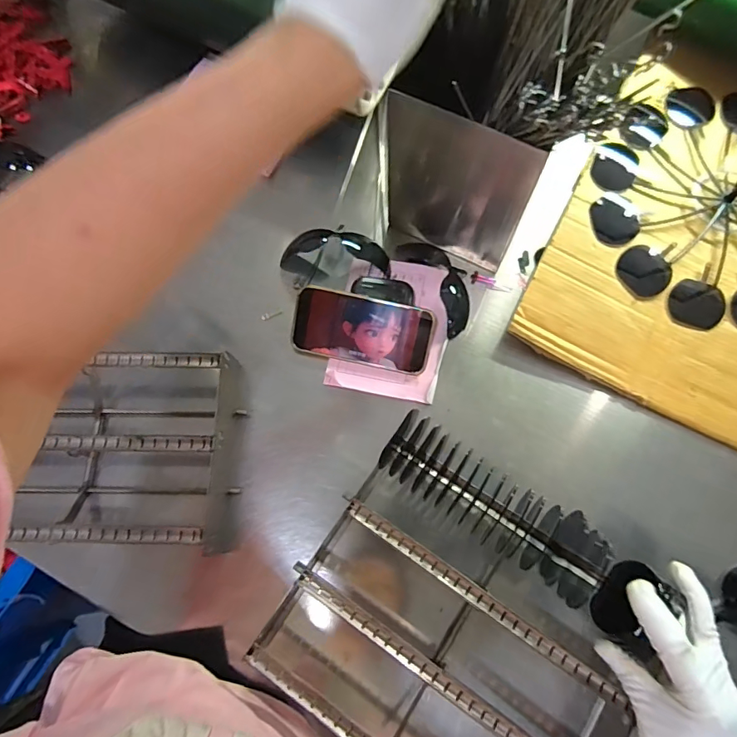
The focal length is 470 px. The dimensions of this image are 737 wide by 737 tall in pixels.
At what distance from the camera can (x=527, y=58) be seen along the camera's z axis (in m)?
0.40

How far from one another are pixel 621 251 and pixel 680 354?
0.14 meters

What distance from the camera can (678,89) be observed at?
0.60 metres

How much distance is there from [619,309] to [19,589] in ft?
2.59

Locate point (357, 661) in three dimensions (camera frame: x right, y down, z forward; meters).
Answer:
(-0.011, 0.315, 0.486)

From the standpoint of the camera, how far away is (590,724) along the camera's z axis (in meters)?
0.42

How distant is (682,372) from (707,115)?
1.117 ft

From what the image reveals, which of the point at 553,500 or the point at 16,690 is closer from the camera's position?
the point at 553,500

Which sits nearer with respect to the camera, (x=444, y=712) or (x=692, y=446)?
(x=444, y=712)

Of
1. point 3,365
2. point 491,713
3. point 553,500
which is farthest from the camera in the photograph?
point 553,500

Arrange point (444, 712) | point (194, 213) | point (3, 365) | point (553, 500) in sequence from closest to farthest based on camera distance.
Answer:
point (3, 365)
point (194, 213)
point (444, 712)
point (553, 500)

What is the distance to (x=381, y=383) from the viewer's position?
54.0 cm

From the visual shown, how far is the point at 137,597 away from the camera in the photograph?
510mm

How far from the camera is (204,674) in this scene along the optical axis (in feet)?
1.31

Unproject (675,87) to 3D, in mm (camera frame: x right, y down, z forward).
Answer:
(393, -357, 606)

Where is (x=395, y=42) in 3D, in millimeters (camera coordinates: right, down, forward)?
(14, -156, 233)

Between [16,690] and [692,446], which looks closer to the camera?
[692,446]

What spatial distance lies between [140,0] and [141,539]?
0.81 m

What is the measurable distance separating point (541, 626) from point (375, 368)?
1.056 feet

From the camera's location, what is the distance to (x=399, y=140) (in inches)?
24.76

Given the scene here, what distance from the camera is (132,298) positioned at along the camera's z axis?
25.8 cm

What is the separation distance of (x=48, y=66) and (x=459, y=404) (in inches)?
28.89

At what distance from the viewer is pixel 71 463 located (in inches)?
21.00
